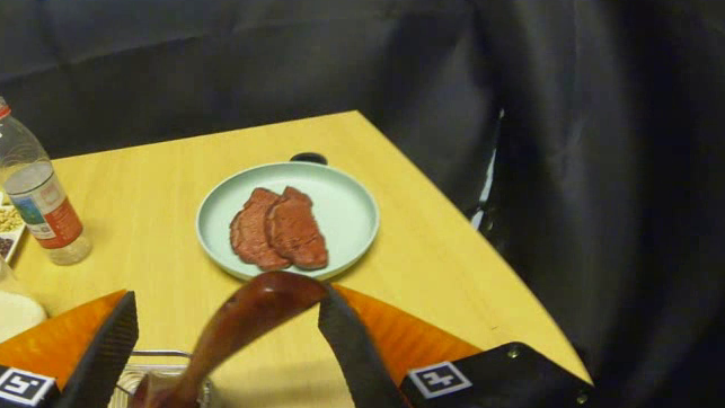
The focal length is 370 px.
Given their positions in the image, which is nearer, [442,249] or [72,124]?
[442,249]

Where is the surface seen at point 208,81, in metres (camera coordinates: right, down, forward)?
(-0.269, -0.249, 0.569)

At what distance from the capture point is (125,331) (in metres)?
0.111

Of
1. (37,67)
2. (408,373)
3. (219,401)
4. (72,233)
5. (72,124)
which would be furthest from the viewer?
(72,124)

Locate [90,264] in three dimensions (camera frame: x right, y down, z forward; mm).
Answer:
(-287, 92, 315)

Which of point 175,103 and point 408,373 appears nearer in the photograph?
point 408,373

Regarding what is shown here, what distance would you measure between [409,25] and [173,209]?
0.595 metres

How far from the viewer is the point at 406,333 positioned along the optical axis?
120 millimetres

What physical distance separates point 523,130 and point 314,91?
44.4 centimetres

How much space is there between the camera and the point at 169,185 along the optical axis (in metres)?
0.441

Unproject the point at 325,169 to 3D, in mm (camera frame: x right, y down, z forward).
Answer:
(-46, -48, 446)

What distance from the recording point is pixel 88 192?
0.412 m

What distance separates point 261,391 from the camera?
0.244 metres

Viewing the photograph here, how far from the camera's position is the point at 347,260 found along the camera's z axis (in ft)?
1.101

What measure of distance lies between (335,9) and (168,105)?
38.1cm

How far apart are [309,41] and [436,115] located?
0.329m

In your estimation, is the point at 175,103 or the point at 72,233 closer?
the point at 72,233

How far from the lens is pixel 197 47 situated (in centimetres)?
52.5

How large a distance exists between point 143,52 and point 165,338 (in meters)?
0.532

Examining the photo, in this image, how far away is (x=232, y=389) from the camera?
9.51 inches

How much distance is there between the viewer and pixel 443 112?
0.766 meters

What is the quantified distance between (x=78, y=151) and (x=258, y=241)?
491 mm

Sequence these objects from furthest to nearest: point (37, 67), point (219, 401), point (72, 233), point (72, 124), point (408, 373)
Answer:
point (72, 124) → point (37, 67) → point (72, 233) → point (219, 401) → point (408, 373)
